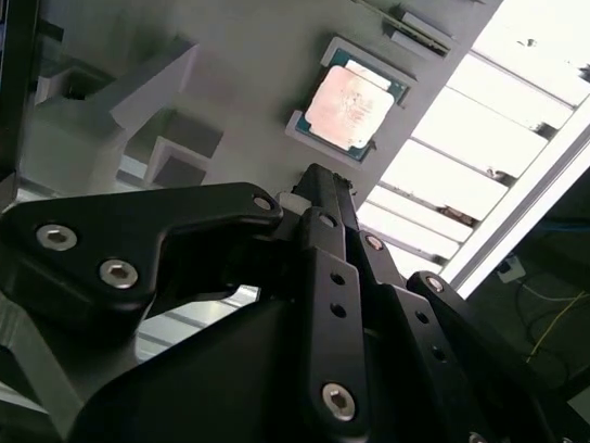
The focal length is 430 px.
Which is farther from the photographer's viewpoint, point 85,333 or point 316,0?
point 316,0

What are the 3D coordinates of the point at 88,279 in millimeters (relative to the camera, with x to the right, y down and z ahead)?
(-33, 9, 67)

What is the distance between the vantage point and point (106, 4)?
24.3 centimetres

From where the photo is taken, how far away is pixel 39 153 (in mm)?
141

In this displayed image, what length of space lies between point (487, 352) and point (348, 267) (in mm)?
37

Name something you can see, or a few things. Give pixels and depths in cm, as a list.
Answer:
- cpu [351, 106]: 25.3 cm

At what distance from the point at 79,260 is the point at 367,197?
0.822 ft

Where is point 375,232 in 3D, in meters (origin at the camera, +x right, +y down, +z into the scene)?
(0.061, 0.009, 0.327)

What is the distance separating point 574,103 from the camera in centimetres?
26.8

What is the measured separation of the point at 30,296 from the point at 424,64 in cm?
24.2

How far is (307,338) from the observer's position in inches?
2.86

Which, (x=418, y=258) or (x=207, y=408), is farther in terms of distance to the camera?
(x=418, y=258)

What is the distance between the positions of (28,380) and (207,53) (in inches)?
8.79

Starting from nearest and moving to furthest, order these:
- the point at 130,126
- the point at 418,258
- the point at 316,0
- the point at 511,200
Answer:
the point at 130,126, the point at 316,0, the point at 511,200, the point at 418,258

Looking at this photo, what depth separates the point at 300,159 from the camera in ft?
0.948

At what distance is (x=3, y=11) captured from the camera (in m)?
0.232

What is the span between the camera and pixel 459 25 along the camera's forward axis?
0.239 metres

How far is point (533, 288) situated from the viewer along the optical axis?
1380 mm
